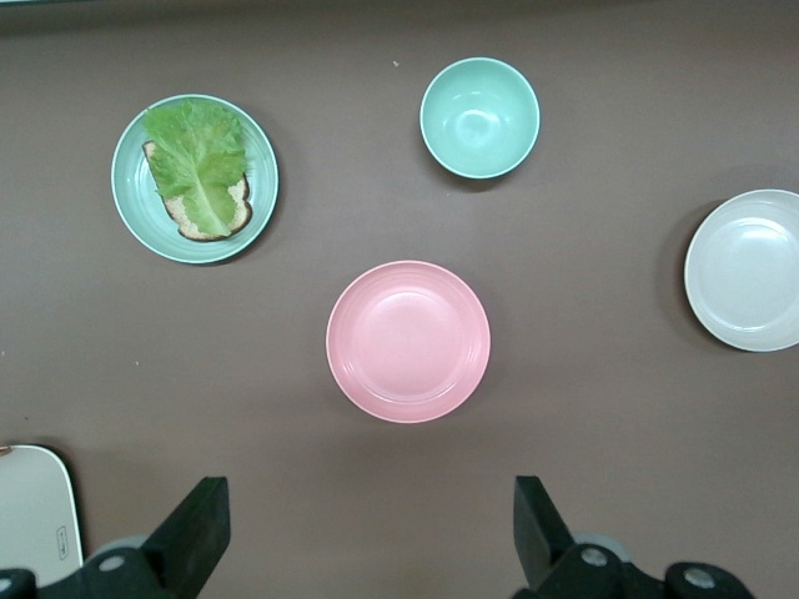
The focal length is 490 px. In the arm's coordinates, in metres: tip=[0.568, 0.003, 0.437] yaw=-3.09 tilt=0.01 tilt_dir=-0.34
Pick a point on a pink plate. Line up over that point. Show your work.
Pink plate: pixel (408, 336)
Going straight down, the gripper lands at: (398, 325)
Offset right in the image ≈ 0.012 m
Offset up in the image ≈ -0.014 m
Image right, in the arm's axes = (cos(yaw), sin(yaw)) = (cos(-3.09), sin(-3.09)) = (-0.999, -0.052)
Image up, in the arm's axes = (-sin(yaw), cos(yaw)) = (0.052, -0.999)
Move = offset right × image right + offset up × image up = 0.012 × (-0.999, -0.052) + (-0.014) × (0.052, -0.999) = (-0.013, 0.013) m
Goal = tip + move = (0.568, 0.003) + (-0.013, 0.013) = (0.555, 0.016) m
Distance to move = √((-0.013)² + 0.013²) = 0.018 m
Lined up already (within 0.02 m)? 0.018 < 0.02, so yes
